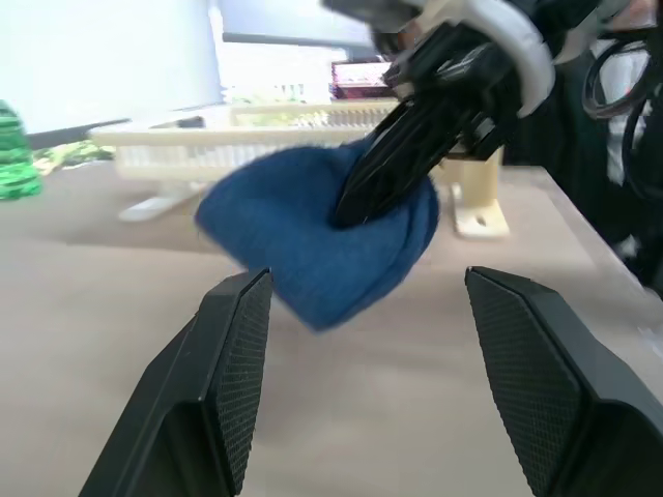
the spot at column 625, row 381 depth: 5.9 centimetres
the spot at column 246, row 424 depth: 7.4 centimetres
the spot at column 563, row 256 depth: 31.4 centimetres
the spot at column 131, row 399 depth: 6.1 centimetres
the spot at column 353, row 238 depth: 17.0 centimetres
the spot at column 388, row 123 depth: 19.6 centimetres
